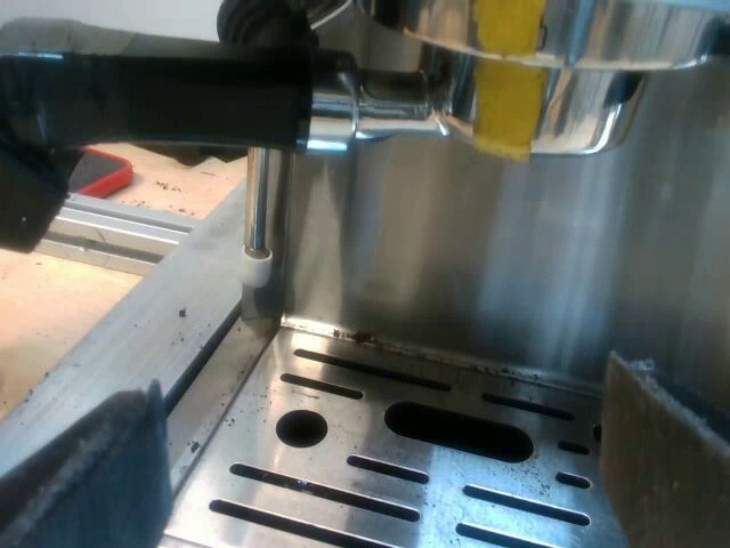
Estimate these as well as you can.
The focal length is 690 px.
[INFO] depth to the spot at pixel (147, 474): 9.1 cm
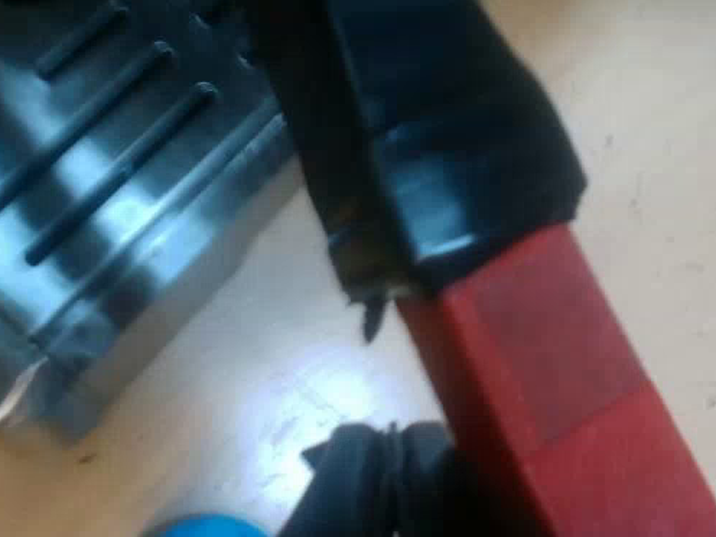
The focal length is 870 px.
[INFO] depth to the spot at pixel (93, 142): 23.0 cm
